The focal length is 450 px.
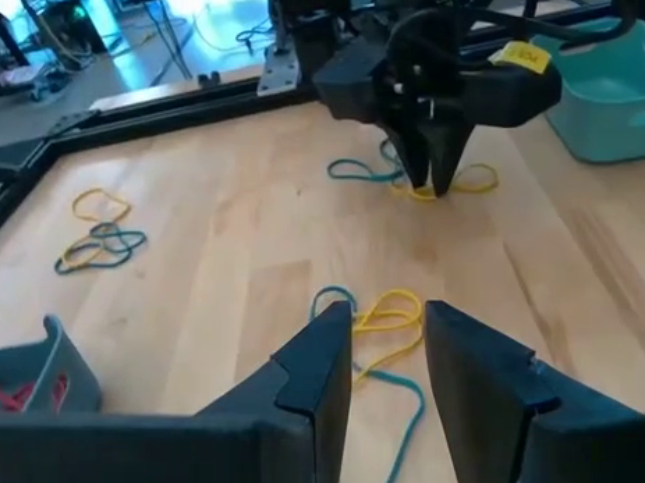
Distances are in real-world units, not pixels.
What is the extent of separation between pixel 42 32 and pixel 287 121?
467.9 centimetres

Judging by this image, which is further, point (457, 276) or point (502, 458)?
point (457, 276)

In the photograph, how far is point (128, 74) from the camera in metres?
3.756

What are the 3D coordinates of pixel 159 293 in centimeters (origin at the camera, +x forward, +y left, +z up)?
(36.3, 12.8, -4.1)

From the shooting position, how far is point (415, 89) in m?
0.302

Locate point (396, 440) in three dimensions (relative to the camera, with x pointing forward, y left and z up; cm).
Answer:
(22.9, -3.8, -10.3)

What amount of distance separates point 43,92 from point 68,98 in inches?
17.42

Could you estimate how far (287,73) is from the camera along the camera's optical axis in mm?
584

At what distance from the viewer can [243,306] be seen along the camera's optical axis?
1.079ft

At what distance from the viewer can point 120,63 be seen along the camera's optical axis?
4064mm

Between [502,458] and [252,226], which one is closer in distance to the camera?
[502,458]

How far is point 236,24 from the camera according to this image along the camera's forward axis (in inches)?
159.79

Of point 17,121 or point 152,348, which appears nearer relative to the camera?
point 152,348

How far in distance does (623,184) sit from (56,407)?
40.3 centimetres

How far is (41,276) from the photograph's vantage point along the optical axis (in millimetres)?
419

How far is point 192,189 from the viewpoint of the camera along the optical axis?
1.542 ft

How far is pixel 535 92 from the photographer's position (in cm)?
26.7

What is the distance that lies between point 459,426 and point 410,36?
25.8 centimetres

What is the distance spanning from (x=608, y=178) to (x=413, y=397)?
23.7 centimetres

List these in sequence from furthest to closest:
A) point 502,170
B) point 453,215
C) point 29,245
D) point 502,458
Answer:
1. point 29,245
2. point 502,170
3. point 453,215
4. point 502,458

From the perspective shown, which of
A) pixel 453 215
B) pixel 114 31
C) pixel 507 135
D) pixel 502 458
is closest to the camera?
pixel 502 458

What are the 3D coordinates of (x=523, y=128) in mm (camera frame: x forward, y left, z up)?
(415, -189, 106)

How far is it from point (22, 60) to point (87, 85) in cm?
93.9
